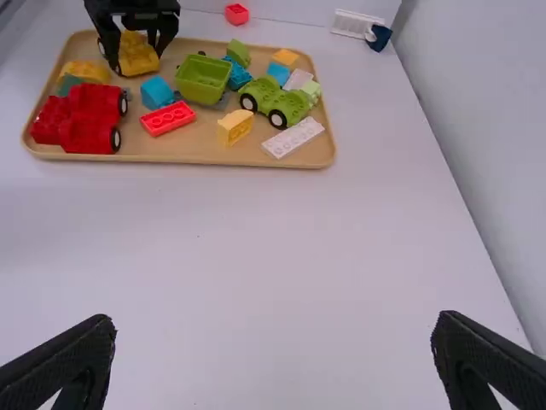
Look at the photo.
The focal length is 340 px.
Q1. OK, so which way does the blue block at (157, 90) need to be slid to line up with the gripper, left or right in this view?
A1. Right

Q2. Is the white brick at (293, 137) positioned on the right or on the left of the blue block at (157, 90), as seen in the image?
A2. Right

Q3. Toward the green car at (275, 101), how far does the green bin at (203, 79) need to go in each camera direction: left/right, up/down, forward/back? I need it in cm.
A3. Right: 10.2 centimetres / down: 3.2 centimetres / back: 0.3 centimetres

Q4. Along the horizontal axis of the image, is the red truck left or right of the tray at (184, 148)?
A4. Left

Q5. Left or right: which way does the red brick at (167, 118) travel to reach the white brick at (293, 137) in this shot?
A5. Right

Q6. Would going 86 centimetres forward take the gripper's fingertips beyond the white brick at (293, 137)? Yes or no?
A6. Yes

